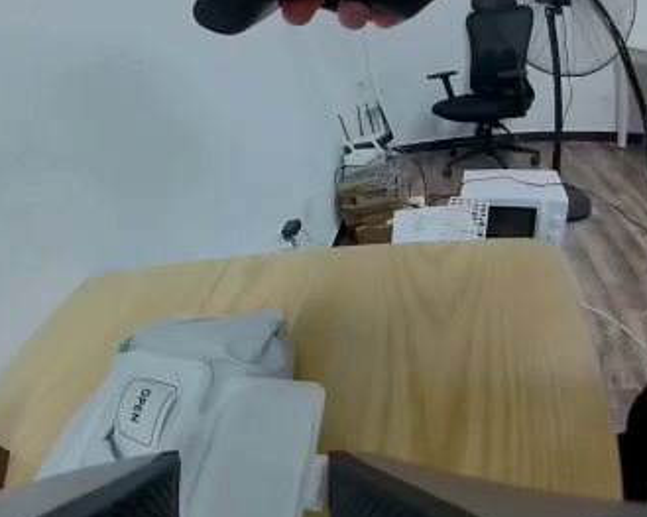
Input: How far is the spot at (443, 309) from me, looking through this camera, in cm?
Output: 19.3
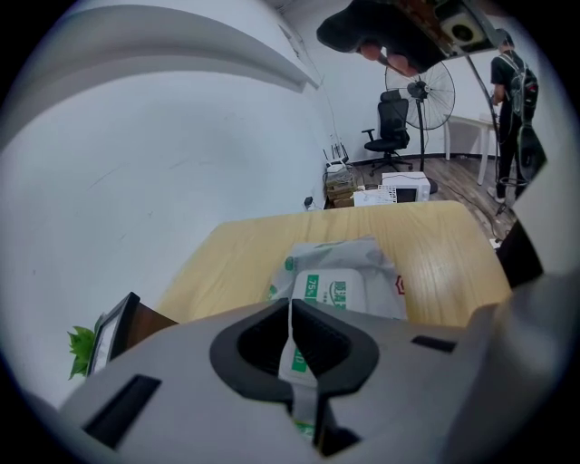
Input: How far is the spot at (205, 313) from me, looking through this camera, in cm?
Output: 18.4
